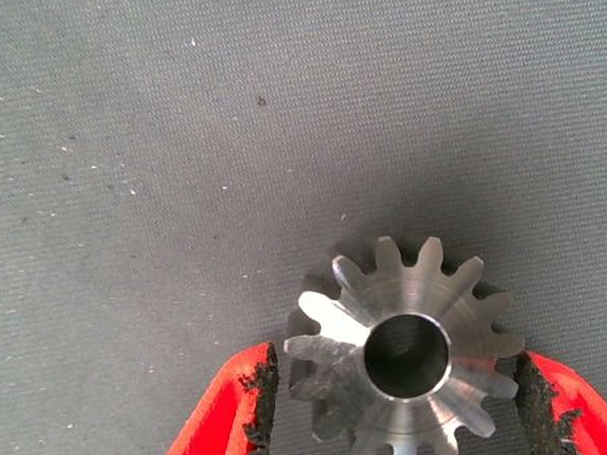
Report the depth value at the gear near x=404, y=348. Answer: about 9.4 cm
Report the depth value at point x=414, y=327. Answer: about 9.2 cm
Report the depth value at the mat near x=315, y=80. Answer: about 10.8 cm
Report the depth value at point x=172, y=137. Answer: about 10.8 cm
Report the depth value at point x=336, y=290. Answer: about 9.2 cm
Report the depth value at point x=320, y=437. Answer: about 8.9 cm
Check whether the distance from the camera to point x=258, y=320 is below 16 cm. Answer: yes
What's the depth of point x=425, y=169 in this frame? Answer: about 10.8 cm
